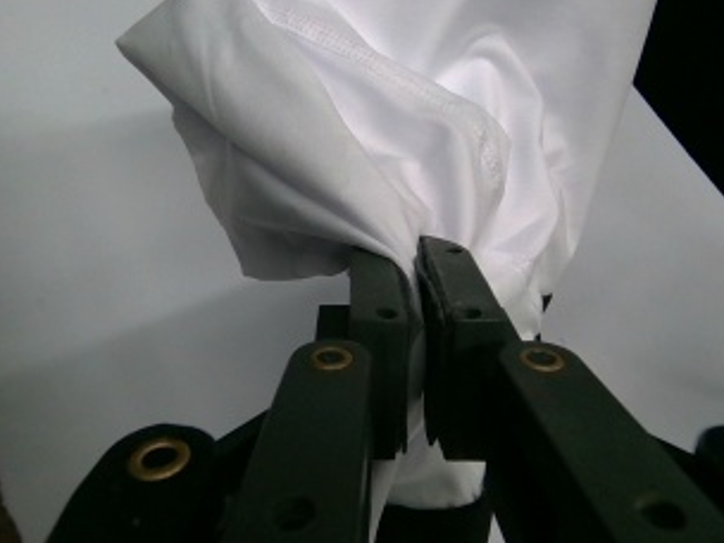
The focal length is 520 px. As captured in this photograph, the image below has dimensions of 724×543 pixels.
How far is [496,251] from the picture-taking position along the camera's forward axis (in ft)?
0.44

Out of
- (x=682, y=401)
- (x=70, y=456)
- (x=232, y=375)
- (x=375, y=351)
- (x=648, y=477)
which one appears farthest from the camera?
(x=682, y=401)

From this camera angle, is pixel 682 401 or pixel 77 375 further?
pixel 682 401

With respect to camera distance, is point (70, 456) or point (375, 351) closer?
point (375, 351)

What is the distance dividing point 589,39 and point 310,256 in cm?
11.4

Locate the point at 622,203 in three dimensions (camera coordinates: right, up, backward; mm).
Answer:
(222, 58, -435)

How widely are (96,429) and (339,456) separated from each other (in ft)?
0.73

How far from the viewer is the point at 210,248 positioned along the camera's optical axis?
29.3 cm

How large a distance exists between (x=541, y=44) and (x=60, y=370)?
0.802 ft

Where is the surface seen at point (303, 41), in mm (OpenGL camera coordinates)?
(-13, 52, -116)

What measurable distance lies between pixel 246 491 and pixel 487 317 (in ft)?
0.15

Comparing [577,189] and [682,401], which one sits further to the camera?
[682,401]

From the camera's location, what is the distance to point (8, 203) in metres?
0.27

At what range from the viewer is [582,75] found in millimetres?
160

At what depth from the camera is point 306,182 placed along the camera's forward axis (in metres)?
0.10

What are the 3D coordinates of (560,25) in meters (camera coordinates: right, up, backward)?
(0.063, 0.078, -0.161)

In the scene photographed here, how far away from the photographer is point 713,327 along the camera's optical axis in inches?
16.14

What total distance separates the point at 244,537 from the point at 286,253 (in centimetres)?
8.9

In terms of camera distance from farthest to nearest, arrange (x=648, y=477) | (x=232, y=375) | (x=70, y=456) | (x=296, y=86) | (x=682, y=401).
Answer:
(x=682, y=401) > (x=232, y=375) > (x=70, y=456) > (x=296, y=86) > (x=648, y=477)

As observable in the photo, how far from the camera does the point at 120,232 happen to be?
11.03 inches

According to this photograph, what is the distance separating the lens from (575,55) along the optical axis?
16.0cm

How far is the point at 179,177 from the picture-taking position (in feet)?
1.00
